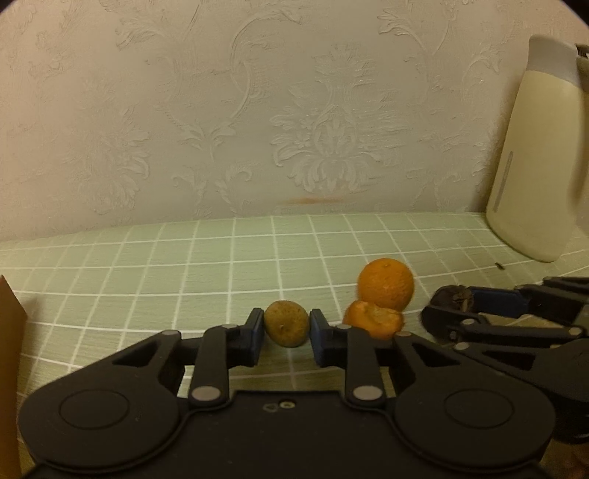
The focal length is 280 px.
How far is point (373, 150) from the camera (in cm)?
28.1
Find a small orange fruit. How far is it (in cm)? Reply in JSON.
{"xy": [385, 282], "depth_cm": 16.4}
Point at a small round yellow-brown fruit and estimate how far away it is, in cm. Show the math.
Location: (285, 318)
Edges: (286, 300), (286, 346)
Size in the image = 346 - 300 = 46 px
Actual size ≈ 2.5 cm
Distance from the camera = focal length × actual size / size in the image = 280 × 2.5 / 46 = 15.2 cm
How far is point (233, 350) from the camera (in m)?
0.103
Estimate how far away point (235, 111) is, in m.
0.242
